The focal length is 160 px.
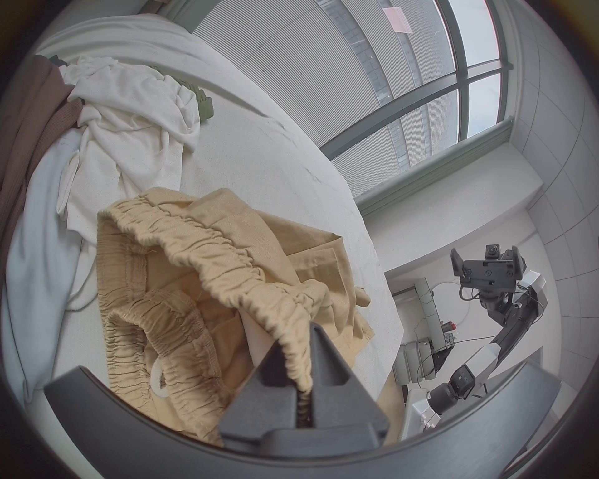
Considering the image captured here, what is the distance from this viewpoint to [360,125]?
1.160 m

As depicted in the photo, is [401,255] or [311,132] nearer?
[311,132]

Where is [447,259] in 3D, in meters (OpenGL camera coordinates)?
(2.134, -0.288, -1.805)

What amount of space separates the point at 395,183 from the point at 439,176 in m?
0.688

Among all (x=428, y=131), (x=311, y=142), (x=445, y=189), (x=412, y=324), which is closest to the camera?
(x=311, y=142)

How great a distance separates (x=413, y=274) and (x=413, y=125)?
6.341 feet

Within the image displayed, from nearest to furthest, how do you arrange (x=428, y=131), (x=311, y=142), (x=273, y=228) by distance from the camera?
(x=273, y=228)
(x=311, y=142)
(x=428, y=131)

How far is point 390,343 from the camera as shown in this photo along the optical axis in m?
0.542

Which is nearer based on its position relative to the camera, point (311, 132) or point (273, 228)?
point (273, 228)

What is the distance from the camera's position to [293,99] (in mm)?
941

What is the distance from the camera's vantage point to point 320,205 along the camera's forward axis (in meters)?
0.508

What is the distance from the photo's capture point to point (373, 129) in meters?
1.121

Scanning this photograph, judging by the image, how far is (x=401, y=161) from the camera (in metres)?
1.480

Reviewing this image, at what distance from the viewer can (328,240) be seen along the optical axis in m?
0.219

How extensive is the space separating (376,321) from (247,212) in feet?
1.857

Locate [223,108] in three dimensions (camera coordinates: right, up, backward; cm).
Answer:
(-17.7, 30.4, -29.0)

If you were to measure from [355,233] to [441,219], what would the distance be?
5.457ft

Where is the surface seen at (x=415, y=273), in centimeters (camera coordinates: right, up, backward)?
(169.8, -50.3, -203.1)

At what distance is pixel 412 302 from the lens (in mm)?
2056

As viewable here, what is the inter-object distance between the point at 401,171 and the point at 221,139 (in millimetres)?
1993

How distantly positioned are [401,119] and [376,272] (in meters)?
1.332

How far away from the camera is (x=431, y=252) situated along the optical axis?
1.563 m

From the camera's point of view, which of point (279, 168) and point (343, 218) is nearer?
point (279, 168)
